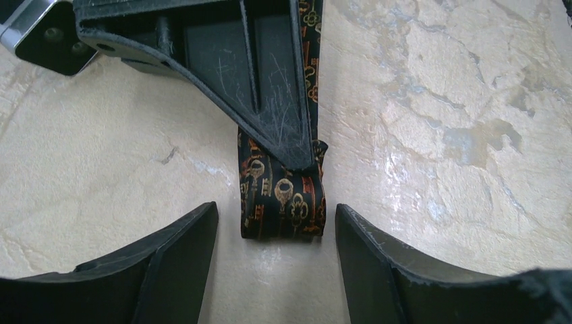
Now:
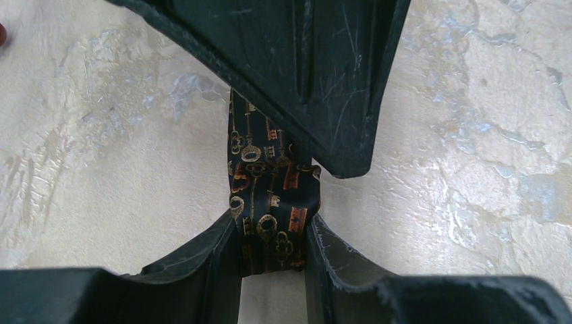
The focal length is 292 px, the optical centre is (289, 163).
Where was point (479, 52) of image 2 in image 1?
[417, 36]
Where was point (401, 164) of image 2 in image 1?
[348, 111]
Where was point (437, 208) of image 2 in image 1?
[376, 148]
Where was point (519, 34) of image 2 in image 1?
[449, 26]
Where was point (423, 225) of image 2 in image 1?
[364, 160]
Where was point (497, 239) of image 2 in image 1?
[425, 176]
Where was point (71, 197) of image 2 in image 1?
[33, 117]
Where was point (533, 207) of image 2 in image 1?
[454, 153]
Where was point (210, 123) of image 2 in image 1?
hidden
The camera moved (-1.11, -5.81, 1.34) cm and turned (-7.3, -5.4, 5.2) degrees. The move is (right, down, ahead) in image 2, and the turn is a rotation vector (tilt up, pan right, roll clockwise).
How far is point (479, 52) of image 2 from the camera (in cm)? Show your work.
Same point in image 1: (417, 36)
Lens distortion: small
Corrected for the turn = (417, 36) rotated by (7.3, 5.4, -5.2) degrees = (447, -33)
Disparity in y = -33 - 52 = -85 px
Pixels from centre = -33 - 163 = -196 px
Depth = (focal length × move down - pixels from centre × move ahead) / disparity = (292 × (-5.81) - (-196) × 1.34) / (-85) = (-1696.52 - (-262.64)) / (-85) = -1433.88 / (-85) = 16.9 cm
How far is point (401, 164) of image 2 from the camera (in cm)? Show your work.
Same point in image 1: (348, 111)
Lens distortion: small
Corrected for the turn = (348, 111) rotated by (7.3, 5.4, -5.2) degrees = (373, 63)
Disparity in y = 63 - 164 = -101 px
Pixels from centre = 63 - 163 = -100 px
Depth = (focal length × move down - pixels from centre × move ahead) / disparity = (292 × (-5.81) - (-100) × 1.34) / (-101) = (-1696.52 - (-134)) / (-101) = -1562.52 / (-101) = 15.5 cm
